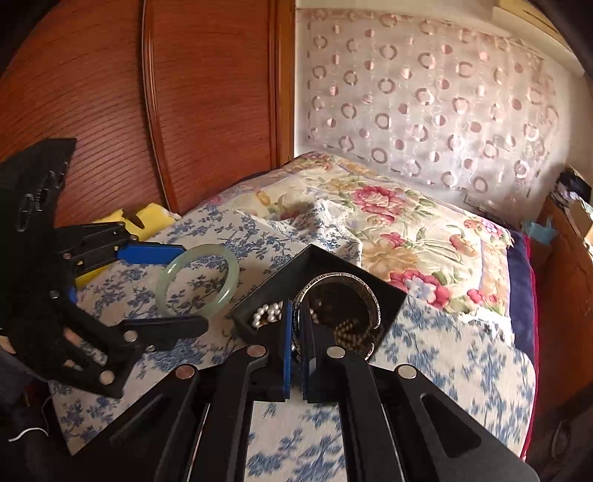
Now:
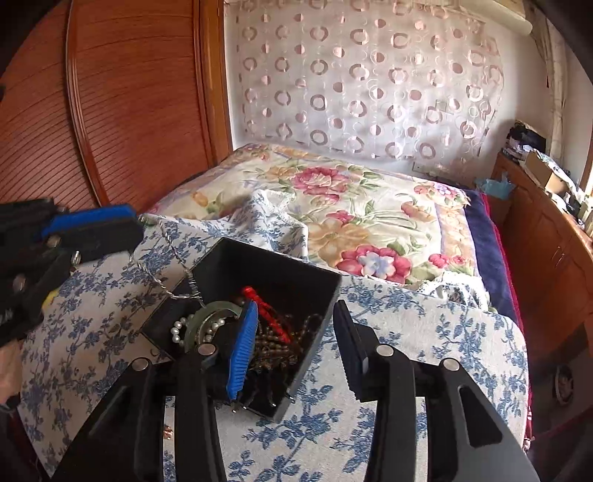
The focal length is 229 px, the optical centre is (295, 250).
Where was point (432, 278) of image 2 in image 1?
[467, 311]
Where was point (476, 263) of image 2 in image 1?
[509, 304]
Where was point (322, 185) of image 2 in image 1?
[379, 205]
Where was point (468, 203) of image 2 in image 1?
[511, 244]
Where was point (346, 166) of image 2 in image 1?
[404, 189]
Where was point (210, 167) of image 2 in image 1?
[273, 168]
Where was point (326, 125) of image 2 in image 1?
[387, 145]
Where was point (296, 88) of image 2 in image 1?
[362, 103]
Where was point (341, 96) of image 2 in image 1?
[405, 118]
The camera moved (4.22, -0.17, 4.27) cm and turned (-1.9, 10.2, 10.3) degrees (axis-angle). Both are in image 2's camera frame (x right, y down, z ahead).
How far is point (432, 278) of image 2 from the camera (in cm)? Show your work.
Same point in image 1: (467, 311)
Lens distortion: too large to triangulate
Estimated depth ≈ 58.5 cm
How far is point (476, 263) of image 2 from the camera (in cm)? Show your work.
Same point in image 1: (509, 304)
Lens distortion: too large to triangulate
Estimated depth ≈ 63.2 cm
